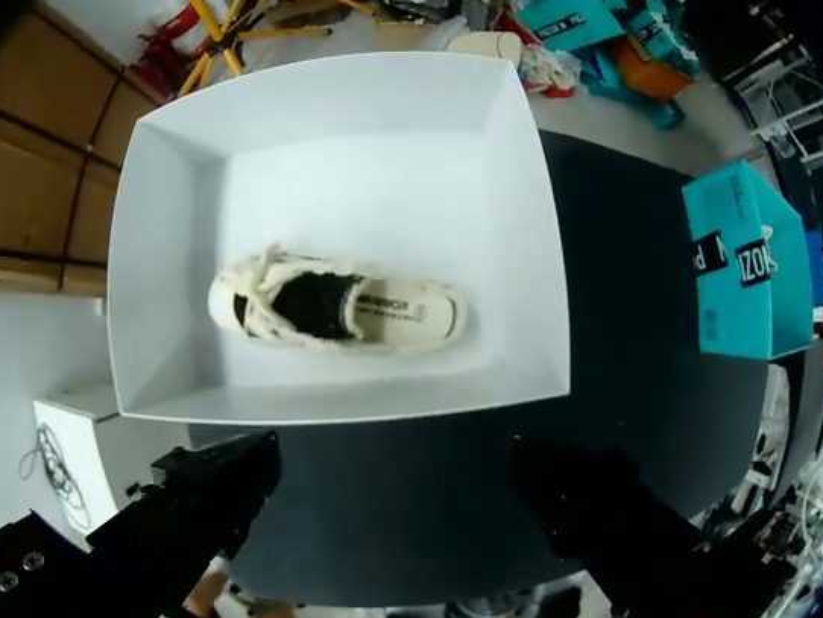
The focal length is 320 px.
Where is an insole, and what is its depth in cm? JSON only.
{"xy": [403, 315], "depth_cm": 31.5}
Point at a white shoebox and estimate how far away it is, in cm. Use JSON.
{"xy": [395, 160], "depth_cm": 33.6}
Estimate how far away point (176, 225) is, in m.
0.303
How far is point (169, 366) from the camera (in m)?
0.290
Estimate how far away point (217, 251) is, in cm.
33.6
